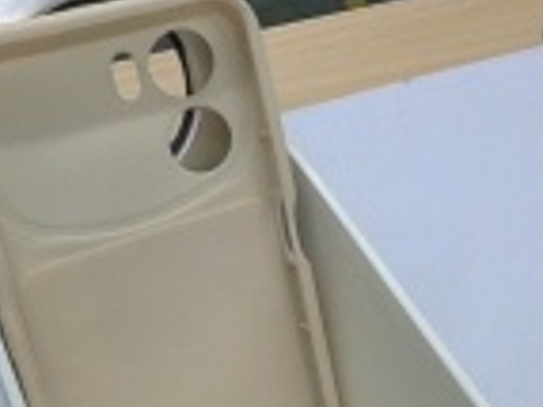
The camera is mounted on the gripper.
Prompt: delta depth the spot at 514,275 vs the spot at 165,249 in inches?
Response: 5.1 in

Prompt: What's the distance to the spot at 134,20 from the camera position in inches?
Response: 8.2 in

Prompt: Along the viewing direction, how far away is the spot at 404,313 in inches?
Response: 7.9 in

Prompt: Please compute the straight-line distance between the spot at 165,249 and the spot at 404,313. Measure in inches.
Response: 2.5 in

Prompt: How far from the camera would you say the spot at 146,249 is in inches?
Response: 8.5 in

Prompt: I want to know how far the spot at 1,5 is from the camera. Measure in inches.
Response: 7.7 in

